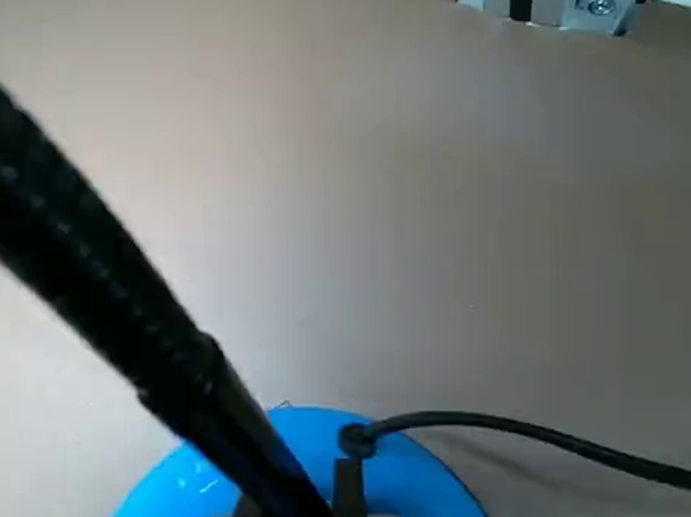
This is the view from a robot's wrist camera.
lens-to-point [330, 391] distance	21 cm
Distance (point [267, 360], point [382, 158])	10 cm
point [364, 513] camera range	12 cm
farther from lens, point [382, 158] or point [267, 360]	point [382, 158]
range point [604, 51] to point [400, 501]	22 cm
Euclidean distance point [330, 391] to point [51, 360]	12 cm
